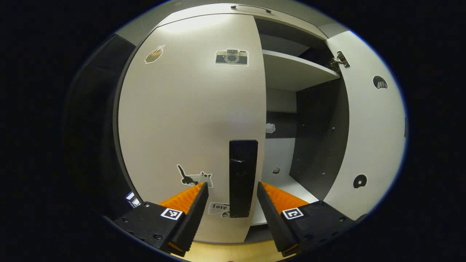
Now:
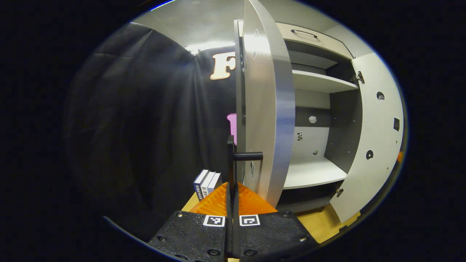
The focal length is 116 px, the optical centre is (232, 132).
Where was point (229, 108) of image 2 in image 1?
hidden
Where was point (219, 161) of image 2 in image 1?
hidden
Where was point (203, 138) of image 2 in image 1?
hidden
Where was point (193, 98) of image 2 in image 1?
hidden
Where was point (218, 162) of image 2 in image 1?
hidden
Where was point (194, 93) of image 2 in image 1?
hidden
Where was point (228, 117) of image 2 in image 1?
hidden
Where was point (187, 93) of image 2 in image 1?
hidden
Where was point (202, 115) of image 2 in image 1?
hidden
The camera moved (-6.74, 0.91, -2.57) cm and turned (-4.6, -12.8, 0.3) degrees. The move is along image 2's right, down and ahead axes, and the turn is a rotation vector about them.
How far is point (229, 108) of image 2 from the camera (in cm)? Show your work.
Match in image 1: hidden, so can't triangulate
Depth ≈ 30.7 cm
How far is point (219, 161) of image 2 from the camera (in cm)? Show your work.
Match in image 1: hidden, so can't triangulate
Depth ≈ 33.0 cm
